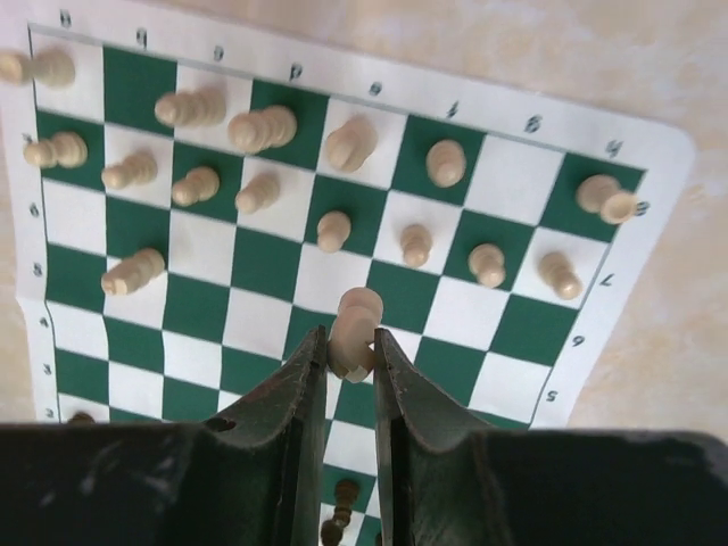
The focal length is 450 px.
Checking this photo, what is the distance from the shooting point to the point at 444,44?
19.3cm

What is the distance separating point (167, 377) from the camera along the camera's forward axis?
0.281 m

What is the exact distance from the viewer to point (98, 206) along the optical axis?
0.793ft

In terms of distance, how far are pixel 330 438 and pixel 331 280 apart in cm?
11.0

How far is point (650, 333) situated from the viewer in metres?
0.232

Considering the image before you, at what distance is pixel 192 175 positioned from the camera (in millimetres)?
218

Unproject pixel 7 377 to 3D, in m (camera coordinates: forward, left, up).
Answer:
(0.300, 0.242, -0.068)

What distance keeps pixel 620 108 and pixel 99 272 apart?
0.283m

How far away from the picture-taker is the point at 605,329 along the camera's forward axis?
0.763 feet

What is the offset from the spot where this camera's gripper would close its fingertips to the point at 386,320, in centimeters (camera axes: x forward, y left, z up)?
(9.8, -1.6, -0.4)

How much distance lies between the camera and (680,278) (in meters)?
0.219

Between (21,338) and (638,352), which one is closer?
(638,352)

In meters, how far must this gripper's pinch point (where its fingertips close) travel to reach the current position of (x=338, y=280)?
0.094

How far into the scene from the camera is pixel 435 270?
0.762ft

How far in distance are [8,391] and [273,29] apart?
29.9 cm

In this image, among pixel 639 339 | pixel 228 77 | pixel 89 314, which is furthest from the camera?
pixel 89 314

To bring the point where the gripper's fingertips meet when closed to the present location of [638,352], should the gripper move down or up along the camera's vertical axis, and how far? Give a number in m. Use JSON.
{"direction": "down", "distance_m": 0.020}

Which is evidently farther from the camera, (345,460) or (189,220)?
(345,460)

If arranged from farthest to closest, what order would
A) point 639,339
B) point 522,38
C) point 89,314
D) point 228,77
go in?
point 89,314, point 639,339, point 228,77, point 522,38

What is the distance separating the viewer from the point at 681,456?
1.30 inches

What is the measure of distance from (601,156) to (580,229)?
35 millimetres

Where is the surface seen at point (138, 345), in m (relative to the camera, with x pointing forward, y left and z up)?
(0.273, 0.139, -0.042)

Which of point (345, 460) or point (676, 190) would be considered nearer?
point (676, 190)

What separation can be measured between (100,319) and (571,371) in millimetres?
277

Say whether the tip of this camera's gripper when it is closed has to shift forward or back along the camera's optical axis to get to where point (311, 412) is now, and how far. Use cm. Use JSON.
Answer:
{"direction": "back", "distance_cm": 6.5}

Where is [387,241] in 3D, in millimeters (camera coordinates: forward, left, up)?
(230, -12, 18)
